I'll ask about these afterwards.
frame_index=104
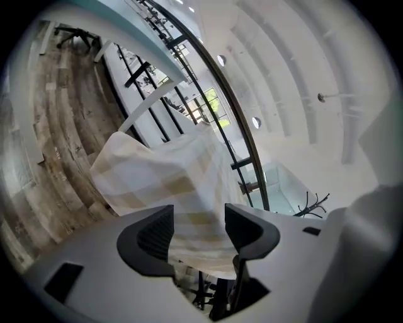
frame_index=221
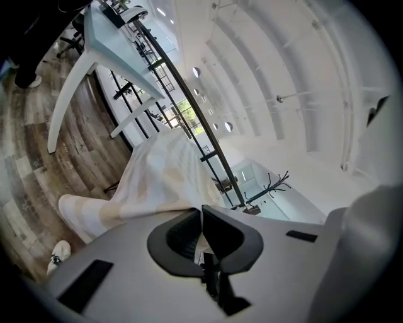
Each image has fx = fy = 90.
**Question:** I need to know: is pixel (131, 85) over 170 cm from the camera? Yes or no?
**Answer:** no

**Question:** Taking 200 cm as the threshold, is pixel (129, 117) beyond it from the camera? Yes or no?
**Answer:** no

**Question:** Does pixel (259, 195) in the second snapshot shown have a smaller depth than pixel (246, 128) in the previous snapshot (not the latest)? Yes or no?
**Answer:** no

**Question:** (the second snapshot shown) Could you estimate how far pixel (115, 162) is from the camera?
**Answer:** 77.3 cm

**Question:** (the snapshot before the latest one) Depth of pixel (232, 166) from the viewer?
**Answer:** 97.8 cm

